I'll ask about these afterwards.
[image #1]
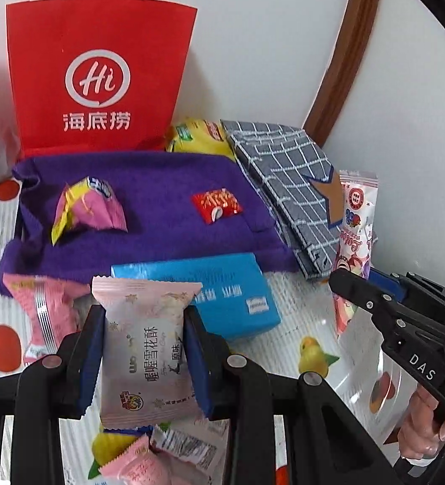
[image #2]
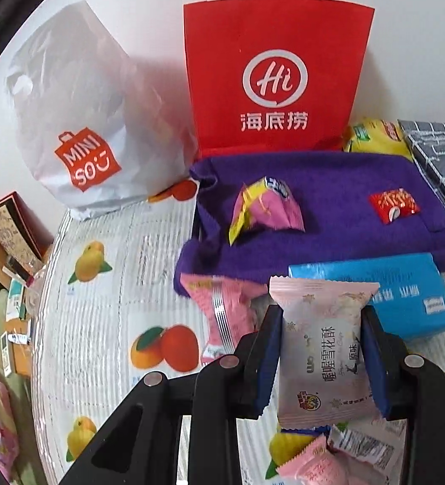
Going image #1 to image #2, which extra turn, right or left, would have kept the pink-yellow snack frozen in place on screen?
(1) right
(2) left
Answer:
1
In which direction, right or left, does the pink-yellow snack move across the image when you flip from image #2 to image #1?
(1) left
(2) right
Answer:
1
